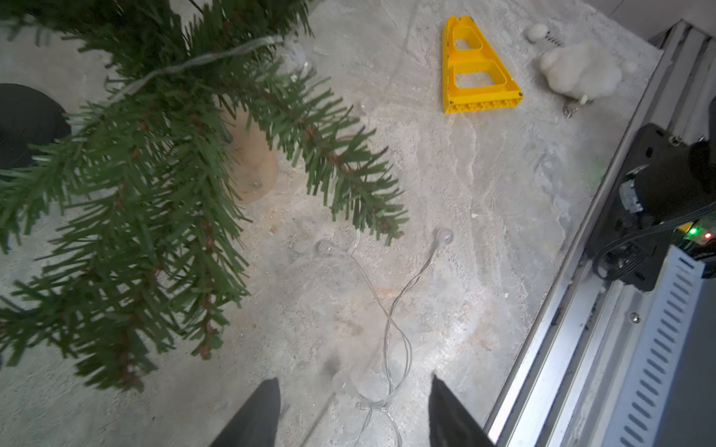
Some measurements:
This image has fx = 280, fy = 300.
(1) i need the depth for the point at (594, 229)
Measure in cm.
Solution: It's about 31 centimeters away.
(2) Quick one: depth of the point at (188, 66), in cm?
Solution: Approximately 13 centimeters.
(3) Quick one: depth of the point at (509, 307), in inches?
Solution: Maybe 11 inches.
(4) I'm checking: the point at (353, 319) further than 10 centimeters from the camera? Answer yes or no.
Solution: yes
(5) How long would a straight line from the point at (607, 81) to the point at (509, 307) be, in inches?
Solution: About 12 inches.
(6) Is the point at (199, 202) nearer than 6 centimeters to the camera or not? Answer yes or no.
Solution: no
